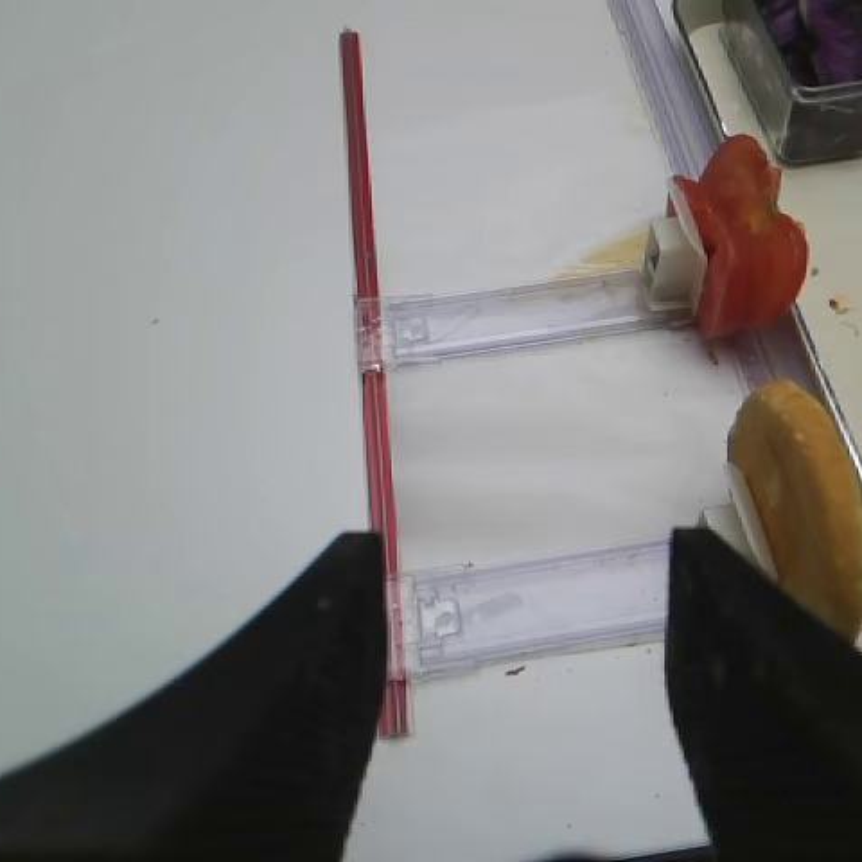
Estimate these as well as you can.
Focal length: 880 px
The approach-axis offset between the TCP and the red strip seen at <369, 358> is 0.275 m.
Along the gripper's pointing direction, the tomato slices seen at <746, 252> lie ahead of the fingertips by 0.250 m.
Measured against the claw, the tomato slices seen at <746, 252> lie right.
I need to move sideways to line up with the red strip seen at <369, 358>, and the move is 0.067 m left.
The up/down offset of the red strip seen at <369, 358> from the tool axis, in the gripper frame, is 0.062 m down.
